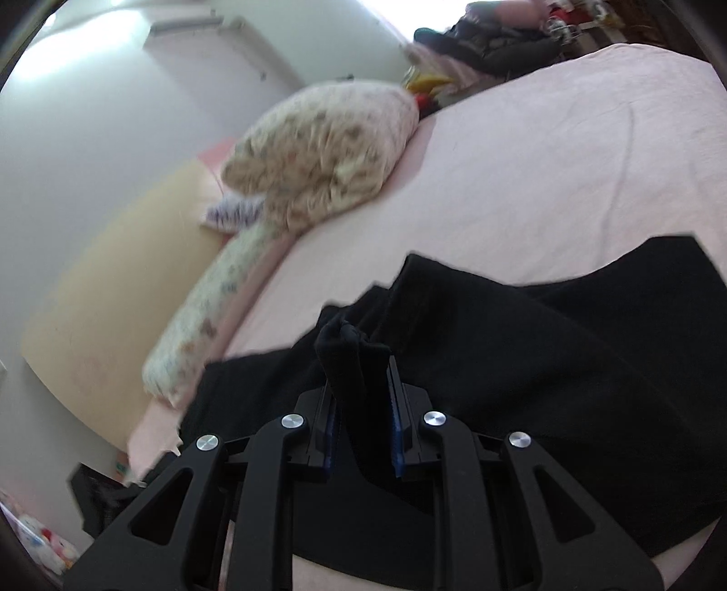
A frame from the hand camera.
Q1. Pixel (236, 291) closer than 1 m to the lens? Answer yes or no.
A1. yes

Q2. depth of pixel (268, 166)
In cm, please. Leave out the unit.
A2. 69.9

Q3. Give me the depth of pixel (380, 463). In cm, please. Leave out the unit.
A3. 10.7

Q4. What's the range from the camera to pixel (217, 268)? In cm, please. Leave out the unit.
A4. 80.7

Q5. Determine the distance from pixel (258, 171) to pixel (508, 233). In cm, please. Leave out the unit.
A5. 70.3

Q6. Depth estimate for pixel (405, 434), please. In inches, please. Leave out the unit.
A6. 2.8

